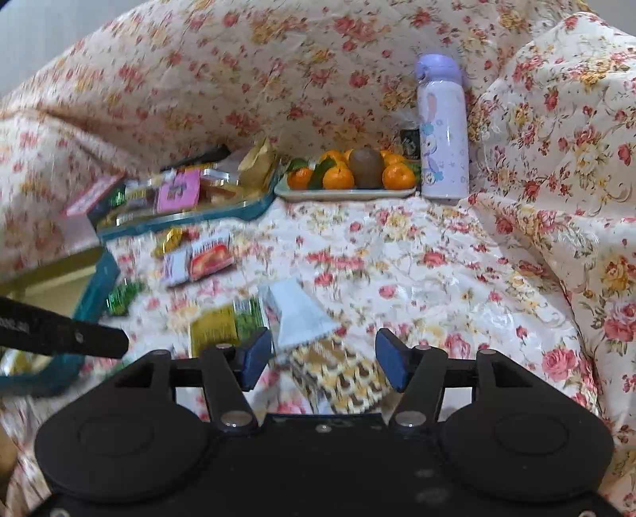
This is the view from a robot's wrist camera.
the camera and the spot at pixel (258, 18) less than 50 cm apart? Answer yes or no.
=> Yes.
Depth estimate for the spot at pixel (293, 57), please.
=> 35.6 cm.
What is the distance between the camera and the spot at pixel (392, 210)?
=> 33.0 cm.
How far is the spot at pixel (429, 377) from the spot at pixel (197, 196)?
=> 38.0 cm.
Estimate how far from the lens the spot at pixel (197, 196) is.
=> 37.2 cm.
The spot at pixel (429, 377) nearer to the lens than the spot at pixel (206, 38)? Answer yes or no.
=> Yes.
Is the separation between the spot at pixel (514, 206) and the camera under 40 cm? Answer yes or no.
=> Yes.
